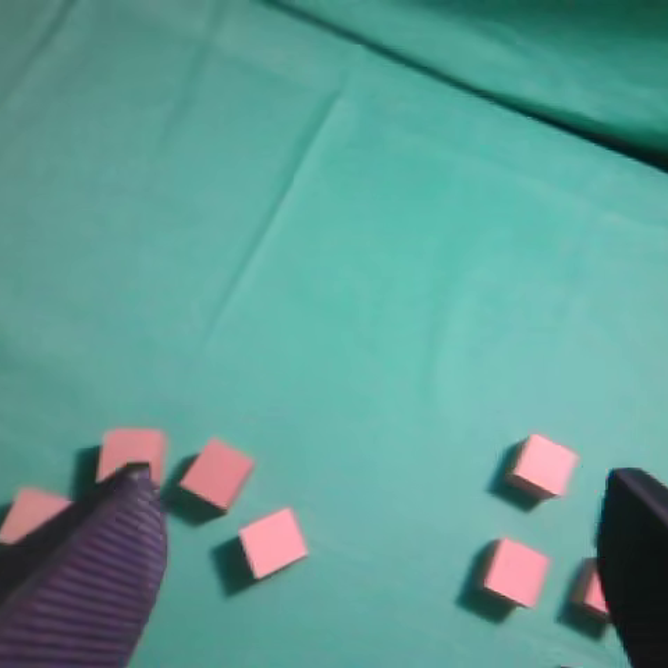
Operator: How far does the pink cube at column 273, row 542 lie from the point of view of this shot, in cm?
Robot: 39.2 centimetres
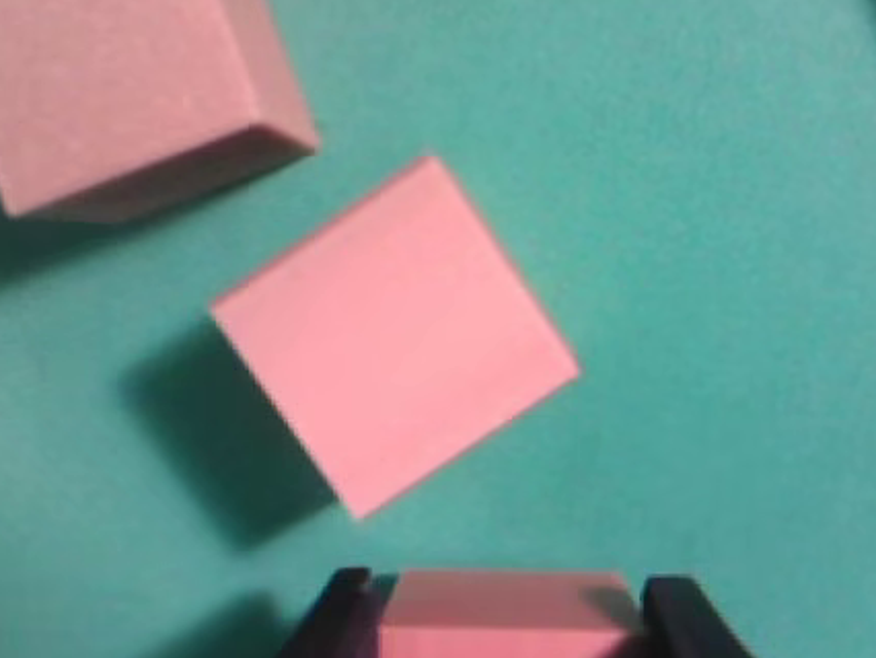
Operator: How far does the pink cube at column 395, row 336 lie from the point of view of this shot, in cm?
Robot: 11.2 centimetres
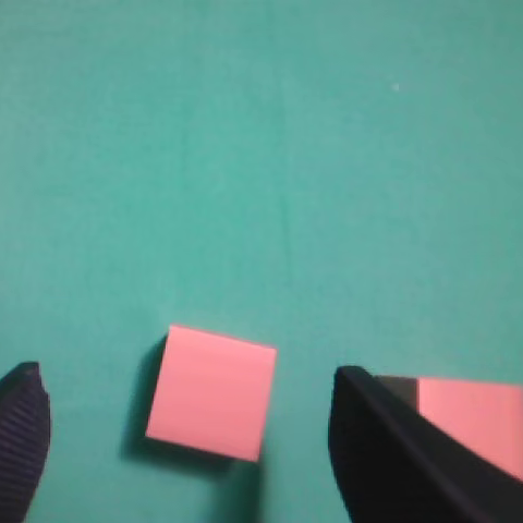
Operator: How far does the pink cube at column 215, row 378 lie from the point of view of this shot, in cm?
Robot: 14.0 centimetres
